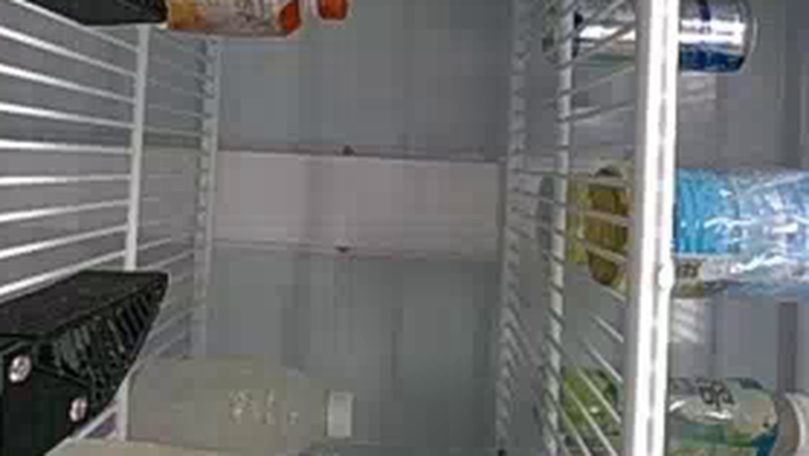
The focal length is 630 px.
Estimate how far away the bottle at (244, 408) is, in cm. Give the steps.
Physical span ≈ 15.0 cm
Opposite edges: (138, 389), (350, 427)
Span in the image = √((350 − 138)² + (427 − 389)²) = 215 px
Distance = focal length × physical span / span in the image = 630 × 15.0 / 215 = 44.0 cm
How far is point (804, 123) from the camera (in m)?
0.575
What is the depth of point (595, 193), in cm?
32.8
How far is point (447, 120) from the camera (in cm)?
59.4
